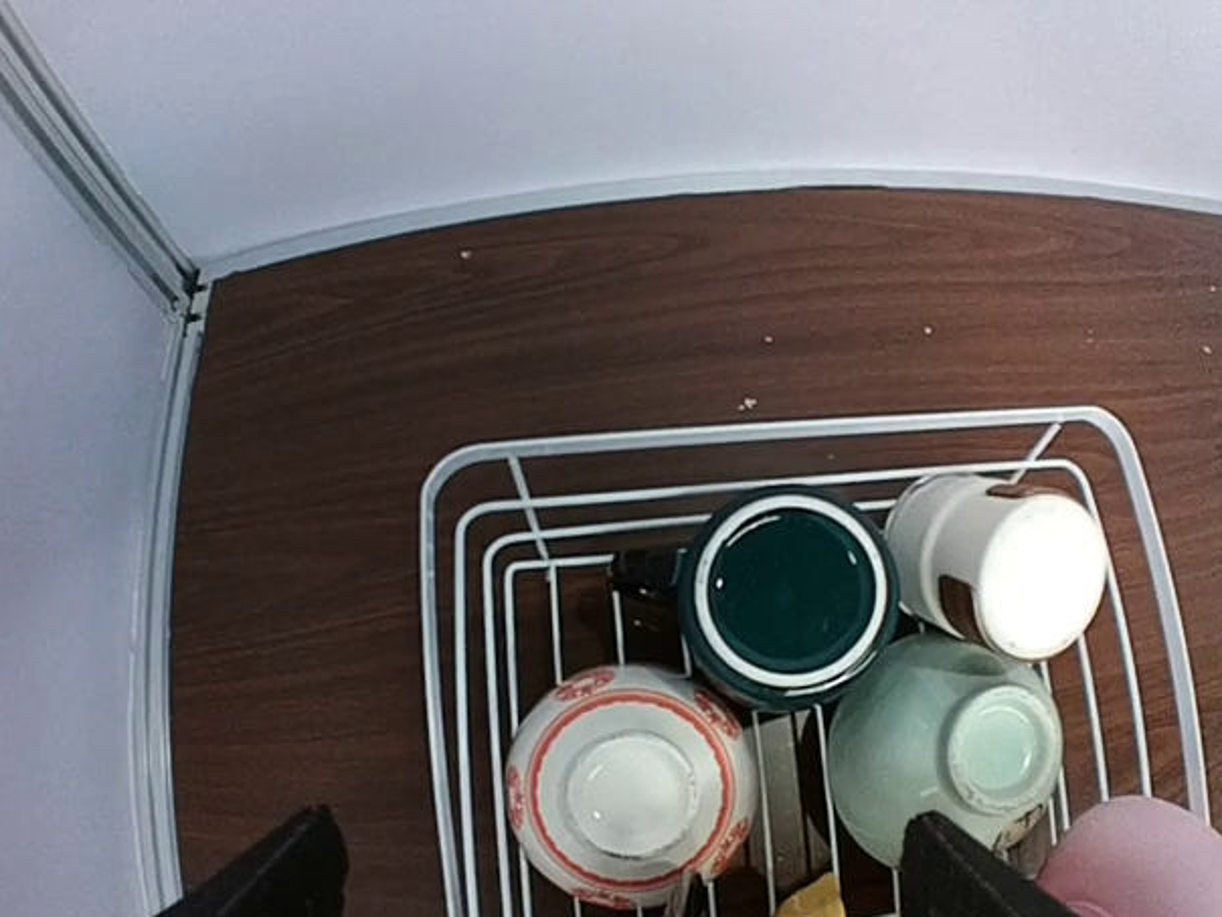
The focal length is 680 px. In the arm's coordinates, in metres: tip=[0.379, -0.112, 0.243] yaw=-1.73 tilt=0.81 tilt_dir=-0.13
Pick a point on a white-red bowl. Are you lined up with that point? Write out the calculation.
White-red bowl: pixel (630, 764)
Where the gripper would land if lowered vertically: (632, 807)
Offset right in the image ~ -0.002 m
Offset up in the image ~ 0.016 m
Image right, in the arm's axes = (cos(yaw), sin(yaw)) = (cos(-1.73), sin(-1.73)) = (-0.159, -0.987)
Image up, in the arm's axes = (-sin(yaw), cos(yaw)) = (0.987, -0.159)
Move = offset right * image right + offset up * image up = -0.002 * (-0.159, -0.987) + 0.016 * (0.987, -0.159) = (0.016, -0.001) m
Target = tip + move = (0.379, -0.112) + (0.016, -0.001) = (0.395, -0.113) m
Distance to move = sqrt(0.016**2 + (-0.001)**2) = 0.016 m
Lined up (within 0.02 m)? 0.016 < 0.02, so yes
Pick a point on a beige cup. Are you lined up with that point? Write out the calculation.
Beige cup: pixel (1004, 561)
Where the gripper would land if lowered vertically: (632, 807)
Offset right in the image ~ 0.137 m
Offset up in the image ~ 0.080 m
Image right, in the arm's axes = (cos(yaw), sin(yaw)) = (cos(-1.73), sin(-1.73)) = (-0.159, -0.987)
Image up, in the arm's axes = (-sin(yaw), cos(yaw)) = (0.987, -0.159)
Move = offset right * image right + offset up * image up = 0.137 * (-0.159, -0.987) + 0.080 * (0.987, -0.159) = (0.057, -0.148) m
Target = tip + move = (0.379, -0.112) + (0.057, -0.148) = (0.436, -0.260) m
Distance to move = sqrt(0.057**2 + (-0.148)**2) = 0.159 m
Lined up (within 0.02 m)? 0.159 >= 0.02, so no
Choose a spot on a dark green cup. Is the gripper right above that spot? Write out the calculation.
Dark green cup: pixel (783, 588)
Where the gripper would land if lowered vertically: (632, 807)
Offset right in the image ~ 0.054 m
Offset up in the image ~ 0.076 m
Image right, in the arm's axes = (cos(yaw), sin(yaw)) = (cos(-1.73), sin(-1.73)) = (-0.159, -0.987)
Image up, in the arm's axes = (-sin(yaw), cos(yaw)) = (0.987, -0.159)
Move = offset right * image right + offset up * image up = 0.054 * (-0.159, -0.987) + 0.076 * (0.987, -0.159) = (0.066, -0.065) m
Target = tip + move = (0.379, -0.112) + (0.066, -0.065) = (0.445, -0.177) m
Distance to move = sqrt(0.066**2 + (-0.065)**2) = 0.093 m
Lined up (within 0.02 m)? 0.093 >= 0.02, so no
